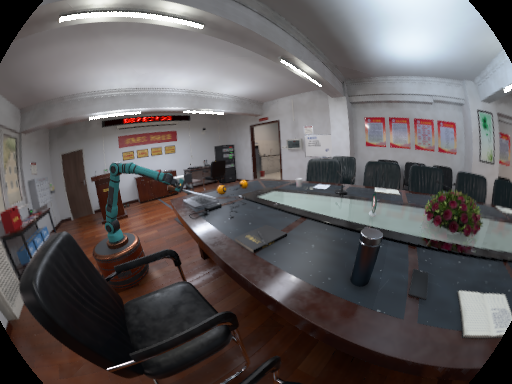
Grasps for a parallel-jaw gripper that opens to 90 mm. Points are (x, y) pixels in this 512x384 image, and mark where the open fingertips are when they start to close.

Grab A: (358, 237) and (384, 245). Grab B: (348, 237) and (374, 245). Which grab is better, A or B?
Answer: A

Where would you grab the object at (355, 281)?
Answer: [[356, 239], [383, 245]]

